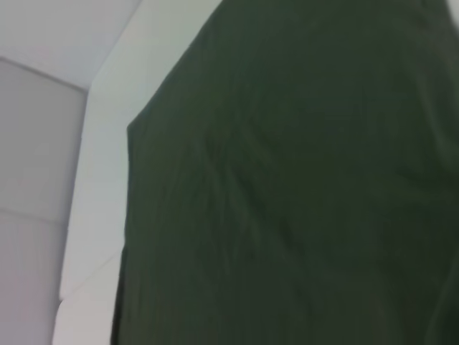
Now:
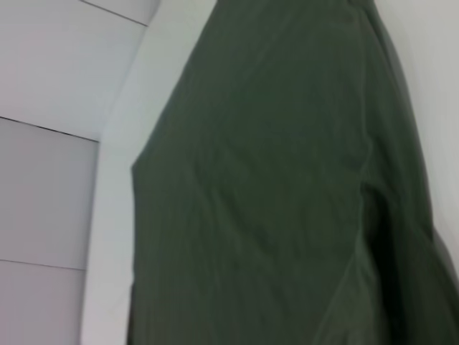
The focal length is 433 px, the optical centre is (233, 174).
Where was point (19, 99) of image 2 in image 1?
[8, 37]
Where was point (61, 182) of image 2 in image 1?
[46, 131]
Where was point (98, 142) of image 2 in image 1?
[87, 93]
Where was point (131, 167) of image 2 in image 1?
[128, 127]
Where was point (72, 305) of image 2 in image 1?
[50, 259]
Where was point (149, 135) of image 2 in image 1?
[151, 95]
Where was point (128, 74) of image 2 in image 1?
[128, 24]
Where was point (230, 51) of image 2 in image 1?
[260, 19]
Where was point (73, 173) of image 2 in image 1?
[59, 123]
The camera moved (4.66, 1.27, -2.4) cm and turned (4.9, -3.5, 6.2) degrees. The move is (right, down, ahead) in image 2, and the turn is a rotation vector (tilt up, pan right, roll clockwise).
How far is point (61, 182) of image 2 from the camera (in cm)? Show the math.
In image 1: (46, 131)
Lens distortion: small
Corrected for the turn = (46, 131) rotated by (-4.9, 3.5, -6.2) degrees = (76, 187)
Shift in x = 76 - 61 = 15 px
Pixels from centre = 76 - 233 = -157 px
Depth = (focal length * move right - pixels from centre * move ahead) / shift = (433 * 4.66 - (-157) * (-2.4)) / 15 = (2017.78 - 376.8) / 15 = 1640.98 / 15 = 109.4 cm
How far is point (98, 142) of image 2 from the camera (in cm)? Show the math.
In image 1: (87, 93)
Lens distortion: small
Corrected for the turn = (87, 93) rotated by (-4.9, 3.5, -6.2) degrees = (112, 146)
Shift in x = 112 - 98 = 14 px
Pixels from centre = 112 - 233 = -121 px
Depth = (focal length * move right - pixels from centre * move ahead) / shift = (433 * 4.66 - (-121) * (-2.4)) / 14 = (2017.78 - 290.4) / 14 = 1727.38 / 14 = 123.4 cm
